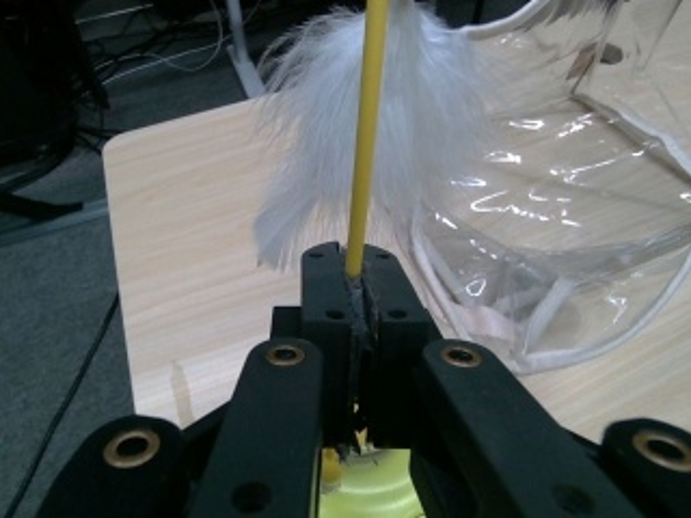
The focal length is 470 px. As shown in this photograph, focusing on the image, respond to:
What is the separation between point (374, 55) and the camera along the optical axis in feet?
0.27

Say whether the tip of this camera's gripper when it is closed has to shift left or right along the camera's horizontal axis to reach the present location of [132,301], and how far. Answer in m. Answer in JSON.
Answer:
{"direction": "left", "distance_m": 0.162}

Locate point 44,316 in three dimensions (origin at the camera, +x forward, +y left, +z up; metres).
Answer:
(1.069, 0.728, -0.139)

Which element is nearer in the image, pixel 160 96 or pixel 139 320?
pixel 139 320

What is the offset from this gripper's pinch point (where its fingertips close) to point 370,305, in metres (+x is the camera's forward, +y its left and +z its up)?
(-0.023, -0.005, -0.001)

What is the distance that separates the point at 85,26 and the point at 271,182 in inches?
80.56

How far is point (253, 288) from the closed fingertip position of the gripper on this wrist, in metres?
0.25

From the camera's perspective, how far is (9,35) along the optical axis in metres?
1.19

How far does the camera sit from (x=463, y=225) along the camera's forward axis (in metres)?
0.38

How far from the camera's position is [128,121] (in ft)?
5.15

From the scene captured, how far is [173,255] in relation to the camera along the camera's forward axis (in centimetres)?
37.1

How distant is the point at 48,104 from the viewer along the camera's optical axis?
1.35 metres

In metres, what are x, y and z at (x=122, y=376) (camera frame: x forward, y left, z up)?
(0.973, 0.484, -0.255)

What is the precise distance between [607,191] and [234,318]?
32.5 centimetres

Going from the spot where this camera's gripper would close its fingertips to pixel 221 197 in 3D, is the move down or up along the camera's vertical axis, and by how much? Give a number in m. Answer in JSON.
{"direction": "up", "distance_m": 0.063}

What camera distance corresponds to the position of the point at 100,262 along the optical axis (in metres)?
1.17

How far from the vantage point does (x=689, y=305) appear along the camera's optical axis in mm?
342

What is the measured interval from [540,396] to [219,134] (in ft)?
1.21

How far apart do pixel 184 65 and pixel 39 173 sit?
71.5 cm

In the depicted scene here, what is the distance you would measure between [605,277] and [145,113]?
1.62 meters

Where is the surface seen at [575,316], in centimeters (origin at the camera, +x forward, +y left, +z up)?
(33.6, -15.7, -3.9)

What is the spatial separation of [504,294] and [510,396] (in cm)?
28.8

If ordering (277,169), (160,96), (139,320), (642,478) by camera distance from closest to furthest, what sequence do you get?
(642,478), (139,320), (277,169), (160,96)

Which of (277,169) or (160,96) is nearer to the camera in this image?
(277,169)

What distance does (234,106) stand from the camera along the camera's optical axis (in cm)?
50.1

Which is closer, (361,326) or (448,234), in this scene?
(361,326)

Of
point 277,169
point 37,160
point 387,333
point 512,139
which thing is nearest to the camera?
point 387,333
